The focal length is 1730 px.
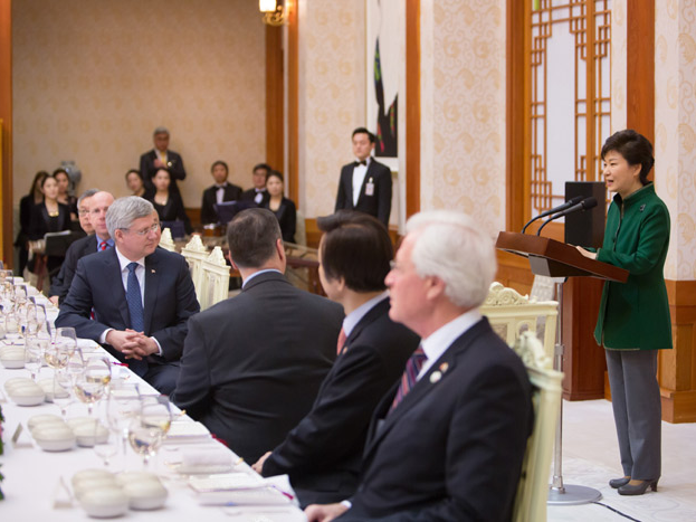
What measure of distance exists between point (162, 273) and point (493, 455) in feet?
15.9

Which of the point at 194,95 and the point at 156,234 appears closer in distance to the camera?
the point at 156,234

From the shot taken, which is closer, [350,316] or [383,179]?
[350,316]

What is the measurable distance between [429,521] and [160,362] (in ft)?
15.5

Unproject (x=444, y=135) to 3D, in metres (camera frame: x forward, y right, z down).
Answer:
(13.93, 0.77, -1.01)

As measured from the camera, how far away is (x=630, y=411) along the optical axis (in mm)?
7838

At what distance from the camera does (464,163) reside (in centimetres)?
1402

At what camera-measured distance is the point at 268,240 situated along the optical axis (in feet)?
18.4

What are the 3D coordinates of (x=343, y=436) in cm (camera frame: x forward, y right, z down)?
(461, -1, 47)

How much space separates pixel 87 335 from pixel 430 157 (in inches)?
257

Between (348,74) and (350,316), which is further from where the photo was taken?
(348,74)

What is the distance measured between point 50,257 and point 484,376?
1386cm

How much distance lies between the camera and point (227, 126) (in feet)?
88.1

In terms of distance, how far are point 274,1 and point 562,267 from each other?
12936 millimetres

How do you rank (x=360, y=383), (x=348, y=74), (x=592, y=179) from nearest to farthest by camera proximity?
(x=360, y=383) < (x=592, y=179) < (x=348, y=74)

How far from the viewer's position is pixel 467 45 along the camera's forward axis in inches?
550

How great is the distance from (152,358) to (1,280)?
188cm

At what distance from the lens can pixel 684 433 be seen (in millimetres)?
9822

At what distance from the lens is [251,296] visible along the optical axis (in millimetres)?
5381

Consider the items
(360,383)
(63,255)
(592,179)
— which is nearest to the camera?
(360,383)

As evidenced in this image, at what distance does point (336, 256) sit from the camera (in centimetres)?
469

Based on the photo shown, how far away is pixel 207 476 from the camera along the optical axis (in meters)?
4.06

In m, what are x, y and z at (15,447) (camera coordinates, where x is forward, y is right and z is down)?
(4.43, -0.85, 0.48)
